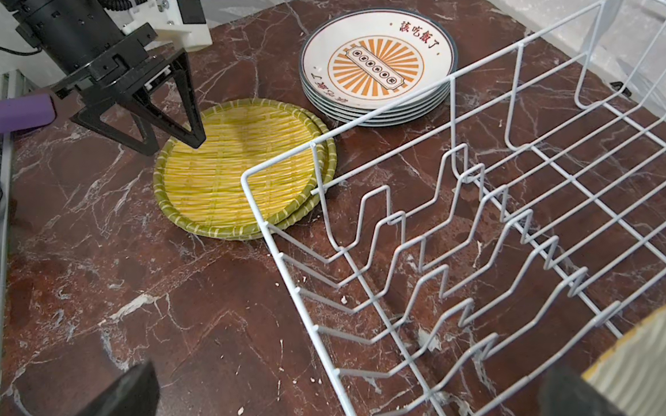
Of pixel (x=77, y=343) and the purple scoop located at (x=10, y=113), which is a longer way from the camera?

The purple scoop located at (x=10, y=113).

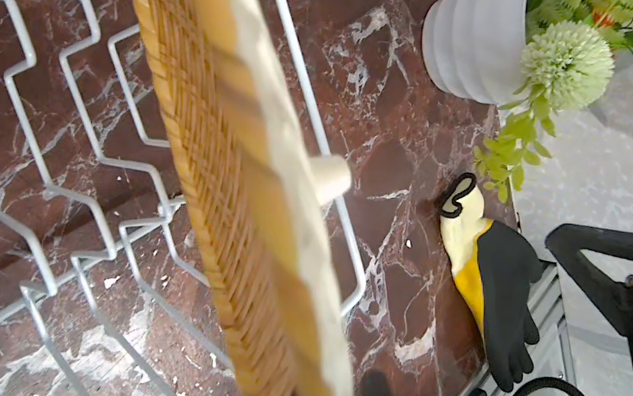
Of the woven plate located at (x=218, y=65) and the potted plant located at (x=487, y=33), which is a longer way from the camera?

The potted plant.

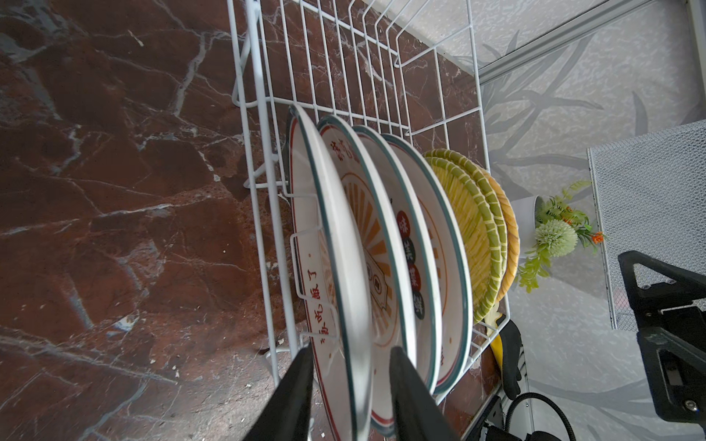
Of pixel (x=515, y=32) and the outermost white plate located at (x=335, y=228), which is a longer way from the camera?

Pixel (x=515, y=32).

